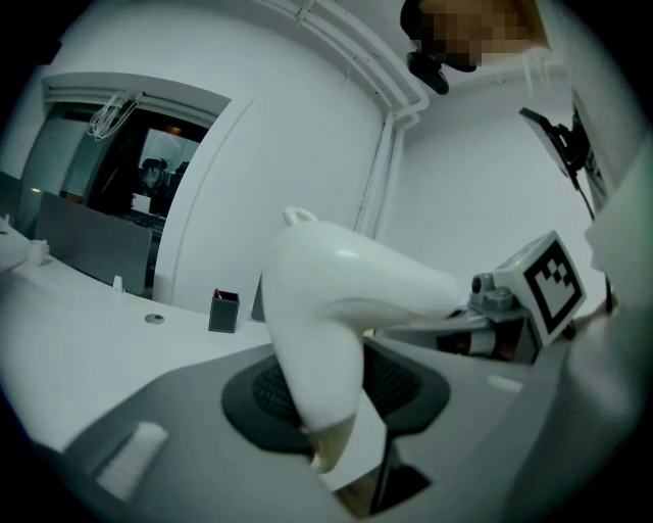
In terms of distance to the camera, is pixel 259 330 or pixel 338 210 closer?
pixel 259 330

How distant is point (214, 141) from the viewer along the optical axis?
1.718 feet

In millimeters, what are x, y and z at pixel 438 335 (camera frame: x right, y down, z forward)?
(82, 57, 94)

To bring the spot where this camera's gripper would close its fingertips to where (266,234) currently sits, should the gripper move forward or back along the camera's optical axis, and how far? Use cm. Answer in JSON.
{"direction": "forward", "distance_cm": 66.0}

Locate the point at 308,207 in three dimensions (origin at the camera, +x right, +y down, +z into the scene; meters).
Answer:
(-0.118, -0.311, 0.882)

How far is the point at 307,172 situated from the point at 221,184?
480 millimetres

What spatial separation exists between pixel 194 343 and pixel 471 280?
123.4cm

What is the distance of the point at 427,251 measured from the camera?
931mm

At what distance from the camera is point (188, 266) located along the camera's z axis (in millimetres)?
570

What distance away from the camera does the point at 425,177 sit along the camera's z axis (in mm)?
1030

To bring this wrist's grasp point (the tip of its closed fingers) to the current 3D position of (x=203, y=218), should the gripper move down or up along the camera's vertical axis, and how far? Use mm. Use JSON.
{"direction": "up", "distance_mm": 248}

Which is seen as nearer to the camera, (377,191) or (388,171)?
(377,191)

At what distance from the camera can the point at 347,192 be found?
1.029 m

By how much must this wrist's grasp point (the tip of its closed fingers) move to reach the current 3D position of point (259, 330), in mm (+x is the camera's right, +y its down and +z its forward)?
(-266, 210, 410)

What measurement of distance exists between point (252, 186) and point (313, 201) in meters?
0.360

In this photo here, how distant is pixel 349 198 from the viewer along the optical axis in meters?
1.046

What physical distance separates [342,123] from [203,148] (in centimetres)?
94.2

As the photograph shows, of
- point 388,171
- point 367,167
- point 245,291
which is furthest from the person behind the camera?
point 388,171

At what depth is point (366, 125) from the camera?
3.446 ft

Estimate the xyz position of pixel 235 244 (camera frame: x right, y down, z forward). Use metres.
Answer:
(-0.459, -0.076, 0.687)

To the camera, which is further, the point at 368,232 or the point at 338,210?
the point at 368,232

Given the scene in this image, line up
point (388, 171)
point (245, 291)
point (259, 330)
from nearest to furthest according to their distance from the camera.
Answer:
point (259, 330) < point (245, 291) < point (388, 171)

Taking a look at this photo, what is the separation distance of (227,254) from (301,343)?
0.777 m

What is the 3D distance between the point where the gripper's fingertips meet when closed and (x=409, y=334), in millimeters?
59

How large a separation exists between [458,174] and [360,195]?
0.758 metres

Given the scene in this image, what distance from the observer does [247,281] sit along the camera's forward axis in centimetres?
74.2

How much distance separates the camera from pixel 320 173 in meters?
0.892
